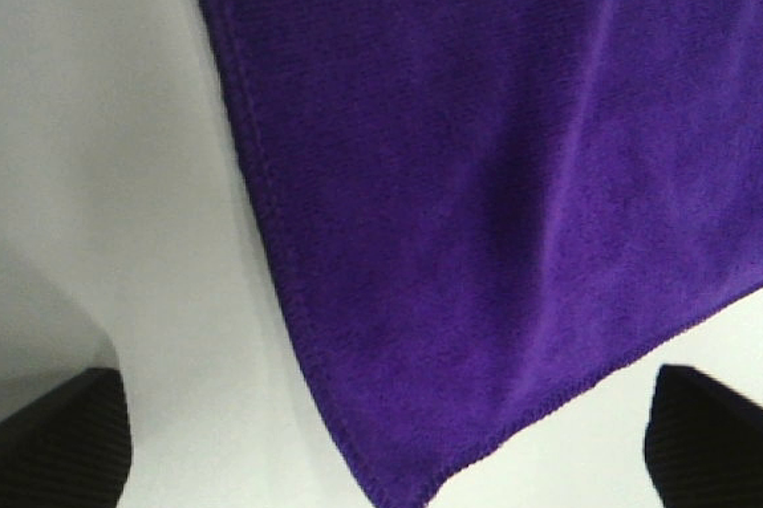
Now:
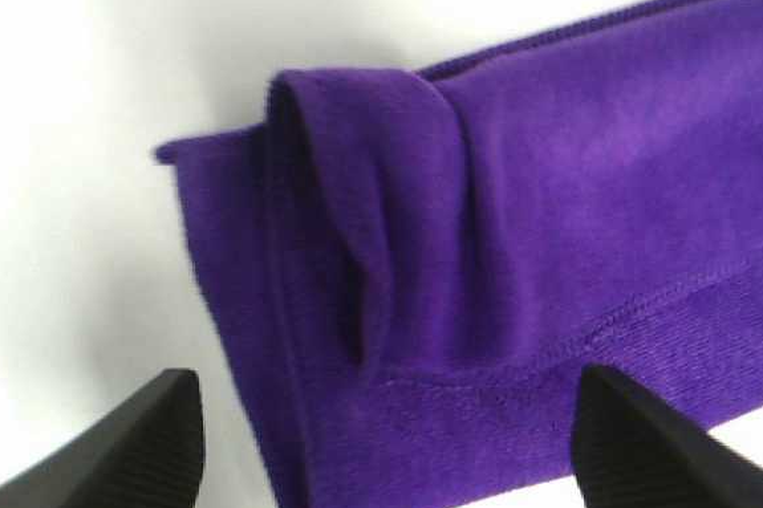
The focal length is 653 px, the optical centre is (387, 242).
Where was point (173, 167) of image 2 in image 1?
out of view
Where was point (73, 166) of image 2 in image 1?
out of view
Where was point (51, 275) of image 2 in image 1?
out of view
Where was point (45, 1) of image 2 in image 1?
out of view
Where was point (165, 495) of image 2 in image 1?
on the gripper
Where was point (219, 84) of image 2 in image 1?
out of view
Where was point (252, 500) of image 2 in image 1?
out of view
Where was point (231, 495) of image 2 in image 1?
out of view
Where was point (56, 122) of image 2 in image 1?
out of view
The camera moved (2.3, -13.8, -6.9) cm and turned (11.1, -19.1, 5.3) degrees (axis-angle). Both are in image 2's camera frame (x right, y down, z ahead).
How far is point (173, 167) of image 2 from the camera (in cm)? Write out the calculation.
Match in image 1: out of view, so can't triangulate
Estimated depth ≈ 17.5 cm
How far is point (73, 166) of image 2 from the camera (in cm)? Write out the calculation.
Match in image 1: out of view, so can't triangulate
Estimated depth ≈ 17.1 cm
